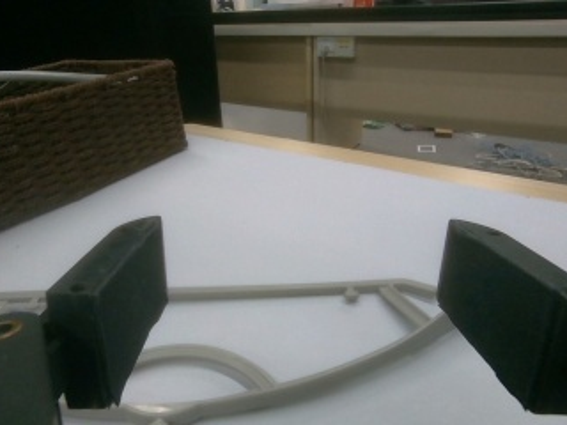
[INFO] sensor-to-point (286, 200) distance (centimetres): 40.9
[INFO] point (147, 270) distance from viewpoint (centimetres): 8.4
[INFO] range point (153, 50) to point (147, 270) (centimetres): 106.8
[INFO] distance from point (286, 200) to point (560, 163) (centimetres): 192.1
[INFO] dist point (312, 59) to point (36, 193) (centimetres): 123.6
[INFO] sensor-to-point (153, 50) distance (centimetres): 100.3
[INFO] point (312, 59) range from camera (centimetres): 143.7
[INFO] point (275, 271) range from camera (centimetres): 30.7
